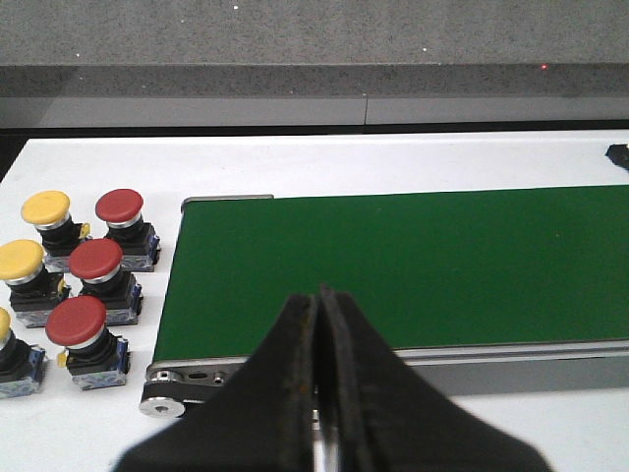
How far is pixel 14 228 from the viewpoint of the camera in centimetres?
48.8

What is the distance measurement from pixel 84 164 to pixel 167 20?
21.0 centimetres

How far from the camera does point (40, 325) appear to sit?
1.337ft

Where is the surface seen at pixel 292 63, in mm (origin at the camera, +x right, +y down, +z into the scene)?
(-25, -166, 533)

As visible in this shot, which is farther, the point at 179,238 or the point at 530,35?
the point at 530,35

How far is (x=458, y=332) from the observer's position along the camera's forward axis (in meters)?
0.327

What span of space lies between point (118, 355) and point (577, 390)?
1.131 ft

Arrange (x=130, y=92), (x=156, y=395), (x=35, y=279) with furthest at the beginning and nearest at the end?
(x=130, y=92)
(x=35, y=279)
(x=156, y=395)

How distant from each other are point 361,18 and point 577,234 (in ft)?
1.253

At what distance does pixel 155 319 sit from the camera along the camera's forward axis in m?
0.416

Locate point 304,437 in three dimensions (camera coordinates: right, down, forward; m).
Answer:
(-0.002, 0.030, 0.065)

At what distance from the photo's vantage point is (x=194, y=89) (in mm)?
557

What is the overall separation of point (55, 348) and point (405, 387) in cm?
40.0

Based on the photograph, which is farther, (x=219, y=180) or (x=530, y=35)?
(x=530, y=35)

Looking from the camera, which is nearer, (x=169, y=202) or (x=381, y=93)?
(x=169, y=202)

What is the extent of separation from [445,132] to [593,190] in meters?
0.215

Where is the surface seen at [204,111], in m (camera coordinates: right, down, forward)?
(-0.133, -0.123, 0.581)

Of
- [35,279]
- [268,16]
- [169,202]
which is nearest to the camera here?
[35,279]

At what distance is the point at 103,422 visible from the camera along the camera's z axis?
13.94 inches

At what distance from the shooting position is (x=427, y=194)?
42.4cm

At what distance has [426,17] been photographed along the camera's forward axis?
2.035 ft

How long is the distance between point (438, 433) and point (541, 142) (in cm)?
59.5

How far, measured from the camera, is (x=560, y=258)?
37.2 centimetres
